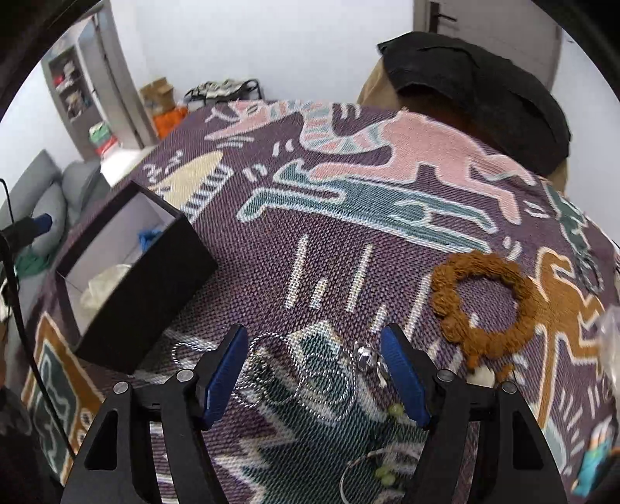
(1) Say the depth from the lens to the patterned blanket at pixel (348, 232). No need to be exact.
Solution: around 0.18 m
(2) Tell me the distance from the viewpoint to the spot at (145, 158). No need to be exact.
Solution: around 0.28 m
